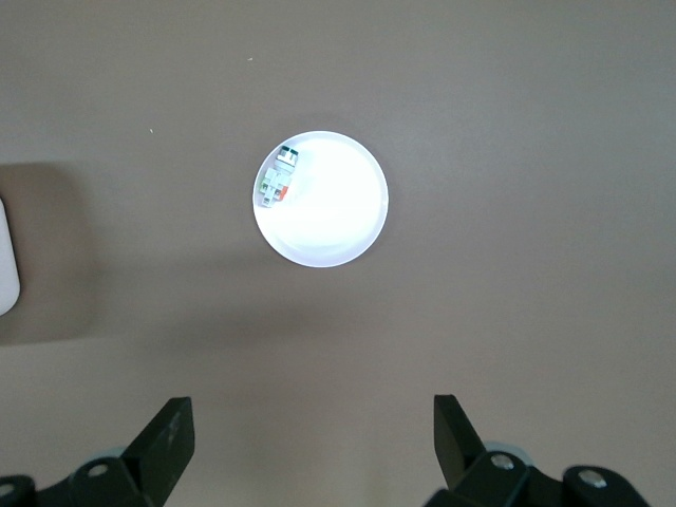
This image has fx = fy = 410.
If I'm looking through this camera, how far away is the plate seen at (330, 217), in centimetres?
The depth is 57.6cm.
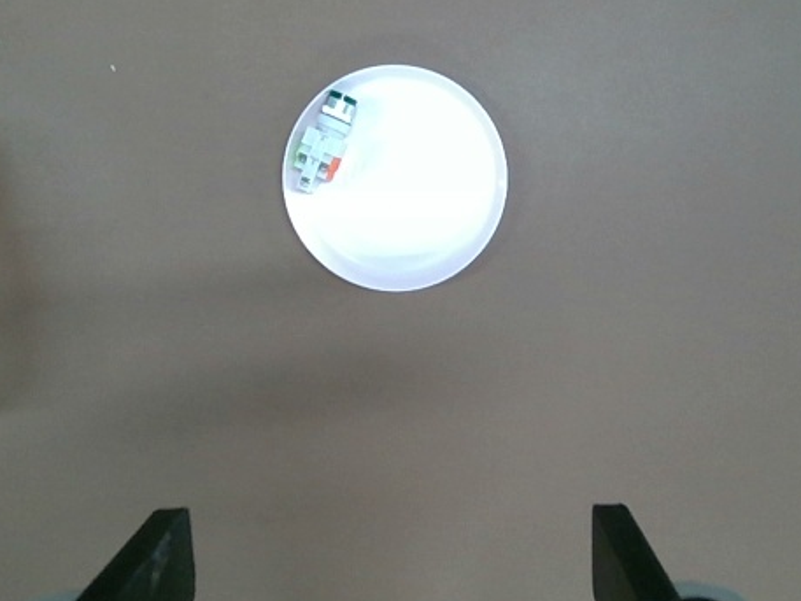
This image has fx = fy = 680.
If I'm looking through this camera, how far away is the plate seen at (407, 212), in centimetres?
The depth is 57.6cm.
